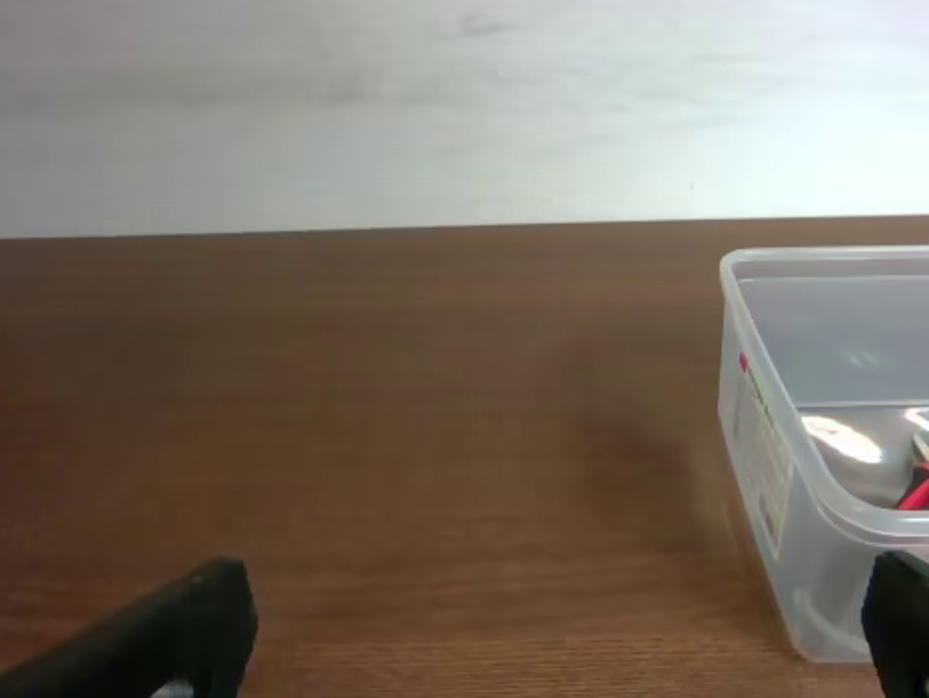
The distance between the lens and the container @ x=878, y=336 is 361 mm.
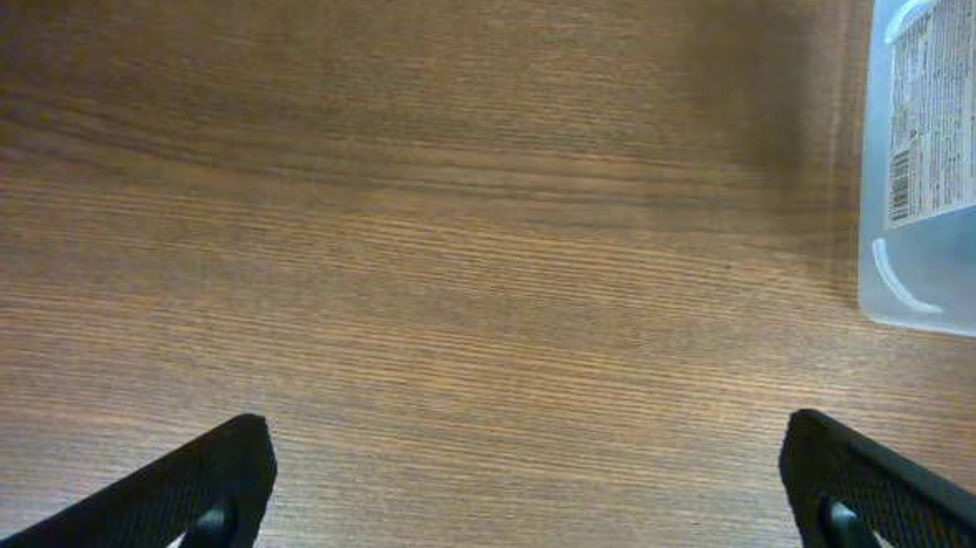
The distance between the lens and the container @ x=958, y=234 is 165 mm.
